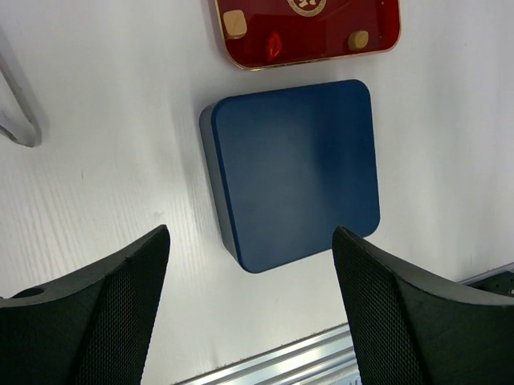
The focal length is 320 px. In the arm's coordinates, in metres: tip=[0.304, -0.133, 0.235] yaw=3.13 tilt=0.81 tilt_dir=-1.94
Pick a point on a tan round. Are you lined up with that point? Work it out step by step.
Tan round: pixel (307, 12)
Going straight down, the gripper lands at: (184, 185)
Gap right in the picture ~ 0.148 m
Gap up in the picture ~ 0.203 m
Picture right, in the arm's axes = (cos(yaw), sin(yaw)) = (cos(3.13), sin(3.13)) = (-1.000, 0.012)
Picture up, in the arm's axes = (-sin(yaw), cos(yaw)) = (-0.012, -1.000)
Move = gap right * picture right + gap up * picture up = 0.148 * (-1.000, 0.012) + 0.203 * (-0.012, -1.000) = (-0.150, -0.201) m
Goal = tip + move = (0.304, -0.133) + (-0.150, -0.201) = (0.154, -0.334) m
Length of the move = sqrt((-0.150)**2 + (-0.201)**2) = 0.251 m
Lined up (within 0.02 m)? 0.251 >= 0.02, so no
